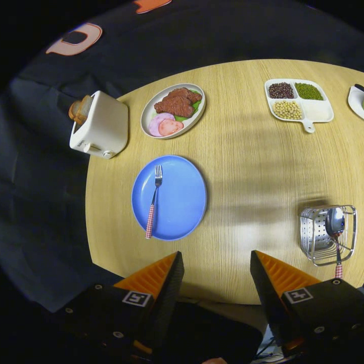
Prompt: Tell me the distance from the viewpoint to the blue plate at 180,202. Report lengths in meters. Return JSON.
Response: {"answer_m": 0.370}

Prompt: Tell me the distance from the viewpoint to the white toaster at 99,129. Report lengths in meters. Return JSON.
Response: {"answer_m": 0.390}

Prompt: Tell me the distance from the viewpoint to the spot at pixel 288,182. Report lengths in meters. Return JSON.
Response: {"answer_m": 0.273}

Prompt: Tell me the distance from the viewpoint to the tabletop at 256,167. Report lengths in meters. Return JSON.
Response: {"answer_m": 0.309}

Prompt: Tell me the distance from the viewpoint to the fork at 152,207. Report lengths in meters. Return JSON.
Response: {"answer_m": 0.379}

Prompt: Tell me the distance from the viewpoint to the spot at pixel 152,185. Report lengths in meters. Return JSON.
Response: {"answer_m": 0.413}

